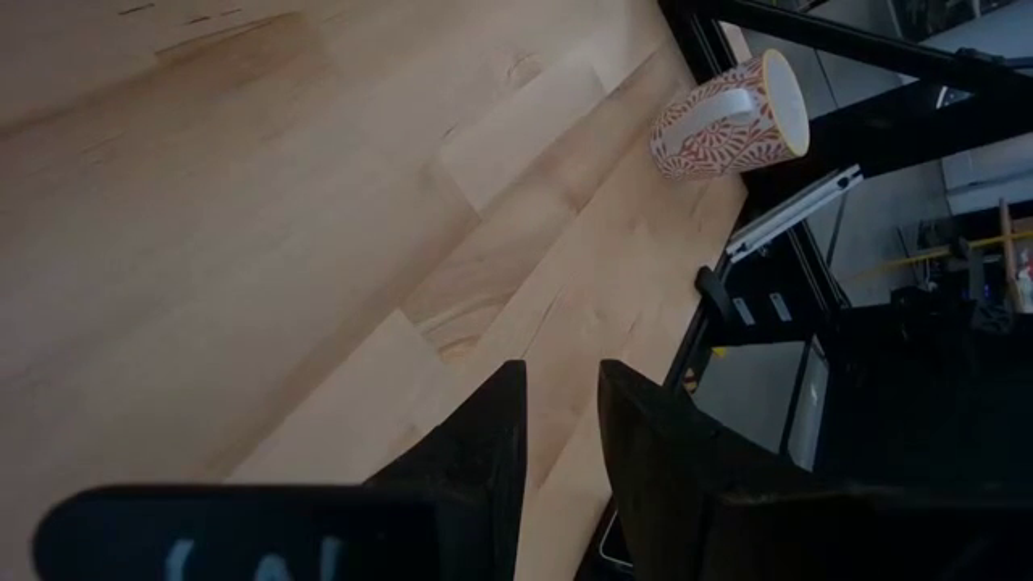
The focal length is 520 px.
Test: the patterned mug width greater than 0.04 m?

yes

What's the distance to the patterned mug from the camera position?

0.395 m

